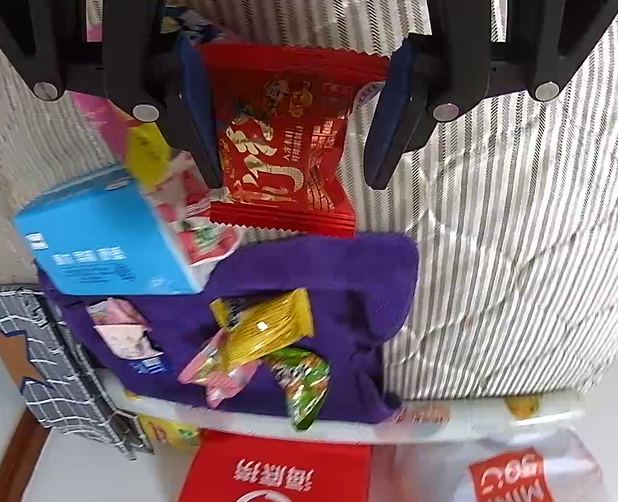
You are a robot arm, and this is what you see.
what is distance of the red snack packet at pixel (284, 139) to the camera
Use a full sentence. From the viewpoint of this photo, the red snack packet at pixel (284, 139) is 4.1 inches away.
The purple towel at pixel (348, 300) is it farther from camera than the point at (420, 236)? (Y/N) Y
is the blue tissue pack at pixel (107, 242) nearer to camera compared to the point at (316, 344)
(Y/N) Y
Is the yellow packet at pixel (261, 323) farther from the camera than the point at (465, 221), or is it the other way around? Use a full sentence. Out of the yellow packet at pixel (261, 323) and the point at (465, 221), the one further from the camera is the yellow packet at pixel (261, 323).
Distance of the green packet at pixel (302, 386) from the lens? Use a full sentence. The camera sees the green packet at pixel (302, 386) at a depth of 11.9 inches.
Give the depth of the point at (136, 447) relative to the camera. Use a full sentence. Measured from the camera, the point at (136, 447) is 18.5 inches away.
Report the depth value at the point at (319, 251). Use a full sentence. The point at (319, 251) sits 9.0 inches from the camera.
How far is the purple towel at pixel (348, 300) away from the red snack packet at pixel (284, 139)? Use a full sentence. The distance from the purple towel at pixel (348, 300) to the red snack packet at pixel (284, 139) is 7.3 inches.
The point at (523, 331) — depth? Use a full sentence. The camera sees the point at (523, 331) at a depth of 10.6 inches.
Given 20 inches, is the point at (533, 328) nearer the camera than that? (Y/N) Y
